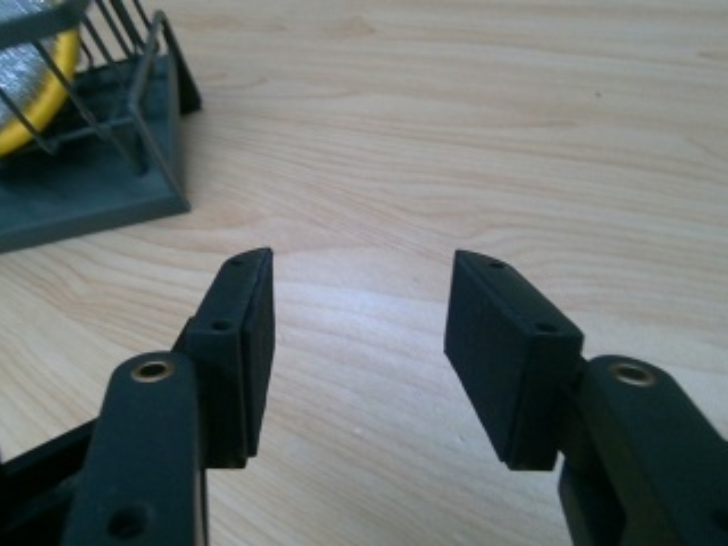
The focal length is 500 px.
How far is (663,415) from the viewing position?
0.065 m

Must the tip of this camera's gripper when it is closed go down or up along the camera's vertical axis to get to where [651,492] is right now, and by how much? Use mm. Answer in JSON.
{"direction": "down", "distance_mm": 16}

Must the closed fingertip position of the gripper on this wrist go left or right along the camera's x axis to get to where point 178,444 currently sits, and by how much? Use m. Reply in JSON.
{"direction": "left", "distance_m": 0.020}

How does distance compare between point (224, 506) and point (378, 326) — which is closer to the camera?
point (224, 506)

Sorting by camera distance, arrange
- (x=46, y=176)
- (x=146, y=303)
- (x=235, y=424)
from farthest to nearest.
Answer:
1. (x=46, y=176)
2. (x=146, y=303)
3. (x=235, y=424)

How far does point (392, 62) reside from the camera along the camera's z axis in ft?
0.946

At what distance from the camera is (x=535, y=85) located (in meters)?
0.255

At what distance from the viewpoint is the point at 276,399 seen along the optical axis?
6.94 inches

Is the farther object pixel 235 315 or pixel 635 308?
pixel 635 308

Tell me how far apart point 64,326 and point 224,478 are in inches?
4.34

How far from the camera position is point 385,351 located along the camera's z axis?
0.594ft

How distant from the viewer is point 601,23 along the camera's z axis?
0.906 feet

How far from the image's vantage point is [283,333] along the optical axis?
192 mm

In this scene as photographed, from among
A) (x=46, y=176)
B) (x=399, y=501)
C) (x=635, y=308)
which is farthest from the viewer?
(x=46, y=176)

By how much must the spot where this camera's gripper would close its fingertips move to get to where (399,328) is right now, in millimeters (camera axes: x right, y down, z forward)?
(14, 14, 73)

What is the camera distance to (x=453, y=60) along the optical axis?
11.01 inches

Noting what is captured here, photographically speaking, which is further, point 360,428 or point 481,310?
point 360,428

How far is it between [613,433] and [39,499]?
7.2 cm

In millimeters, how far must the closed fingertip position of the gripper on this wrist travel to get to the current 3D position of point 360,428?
70

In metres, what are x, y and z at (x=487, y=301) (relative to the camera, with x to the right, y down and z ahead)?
(0.021, 0.005, 0.088)

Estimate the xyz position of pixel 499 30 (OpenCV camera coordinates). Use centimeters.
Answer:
(7.7, -13.9, 28.9)

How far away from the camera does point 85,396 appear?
0.189m

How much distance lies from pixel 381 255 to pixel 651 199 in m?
0.107

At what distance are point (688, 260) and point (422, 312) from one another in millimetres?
95

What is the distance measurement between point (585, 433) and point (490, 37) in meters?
0.268

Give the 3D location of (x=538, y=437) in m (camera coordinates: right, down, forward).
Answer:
(0.027, 0.026, 0.081)

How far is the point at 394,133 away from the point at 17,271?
0.205m
